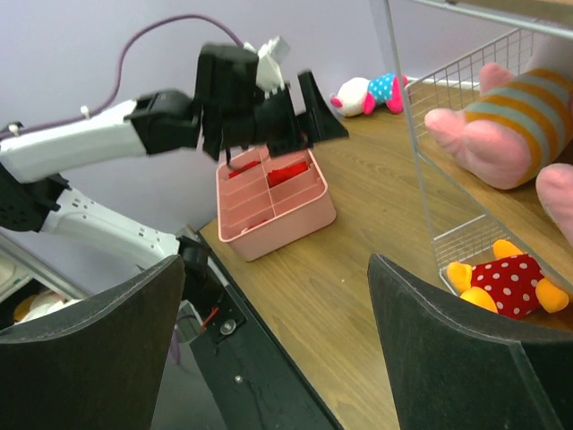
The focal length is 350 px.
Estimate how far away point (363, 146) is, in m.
0.85
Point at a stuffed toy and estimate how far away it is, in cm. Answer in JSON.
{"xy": [359, 96], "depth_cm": 90.5}
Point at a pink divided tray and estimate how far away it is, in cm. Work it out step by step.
Position in the image: (263, 219)
Opposite edges: (219, 220), (321, 172)
Size in the image = √((321 - 219)² + (220 - 172)²) = 113 px
True size ≈ 23.7 cm
Distance = focal length × true size / size in the image = 350 × 23.7 / 113 = 73.4 cm
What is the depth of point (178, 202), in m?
0.89
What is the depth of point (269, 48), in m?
0.48
